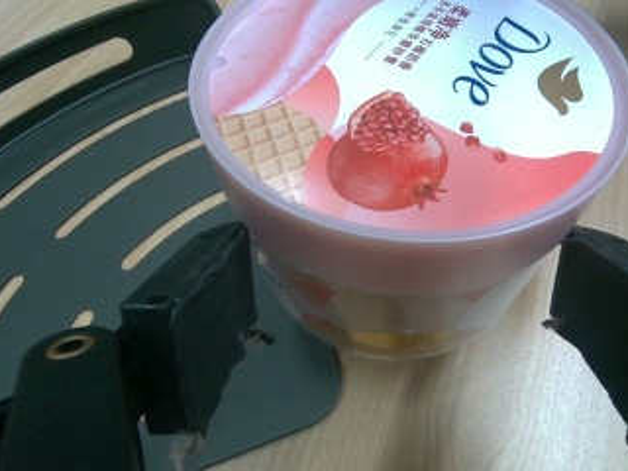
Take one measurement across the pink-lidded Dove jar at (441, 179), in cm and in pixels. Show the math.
Physical size ≈ 6.5 cm
Edges: (222, 179), (607, 179)
Size in the image = 607 - 222 = 385 px
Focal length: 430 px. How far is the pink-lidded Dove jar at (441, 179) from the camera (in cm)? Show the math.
Depth = focal length × physical size / size in the image = 430 × 6.5 / 385 = 7.3 cm
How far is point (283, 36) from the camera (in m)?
0.086
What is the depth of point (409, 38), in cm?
8.6
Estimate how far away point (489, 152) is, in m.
0.074
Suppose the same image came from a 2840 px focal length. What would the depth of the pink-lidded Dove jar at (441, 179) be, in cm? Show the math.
Depth = focal length × physical size / size in the image = 2840 × 6.5 / 385 = 47.9 cm
